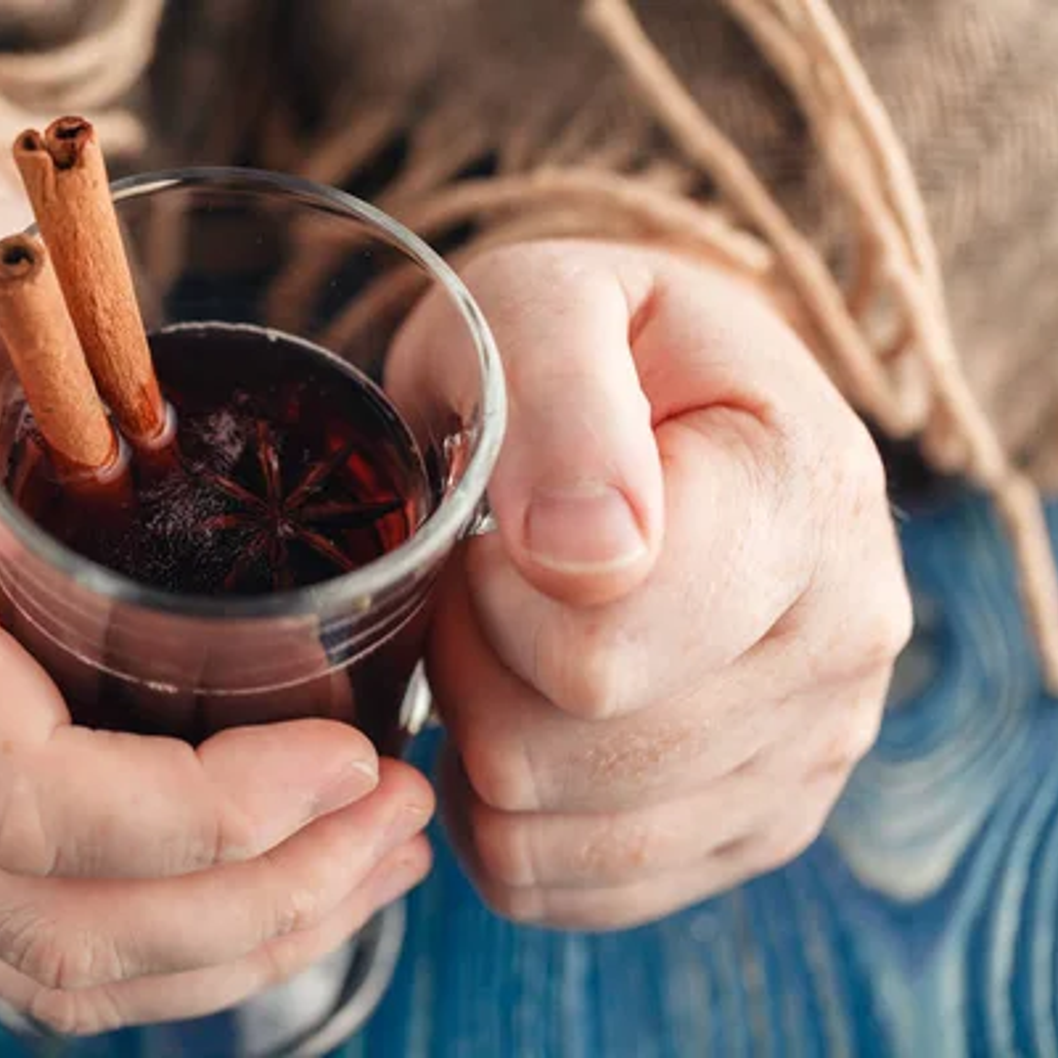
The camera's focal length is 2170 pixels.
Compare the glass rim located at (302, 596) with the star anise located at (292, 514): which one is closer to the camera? the glass rim
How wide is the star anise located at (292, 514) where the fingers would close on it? 29 millimeters
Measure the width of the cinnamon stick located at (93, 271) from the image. 10 millimeters
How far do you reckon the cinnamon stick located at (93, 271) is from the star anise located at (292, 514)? 52 millimeters
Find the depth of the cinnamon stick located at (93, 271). 298 millimeters
